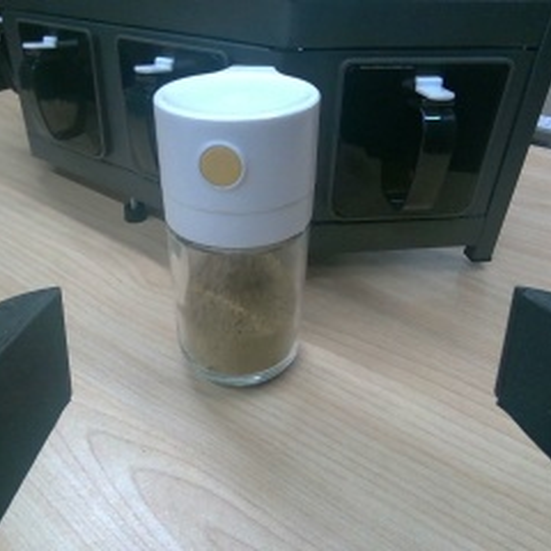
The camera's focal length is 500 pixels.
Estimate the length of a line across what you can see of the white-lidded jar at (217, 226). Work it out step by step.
Real size ~ 4.6 cm
Edge pixels: (168, 226), (306, 226)
Size in pixels = 306 - 168 = 138 px
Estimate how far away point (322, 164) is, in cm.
22.5
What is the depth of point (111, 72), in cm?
26.9
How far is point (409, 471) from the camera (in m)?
0.183
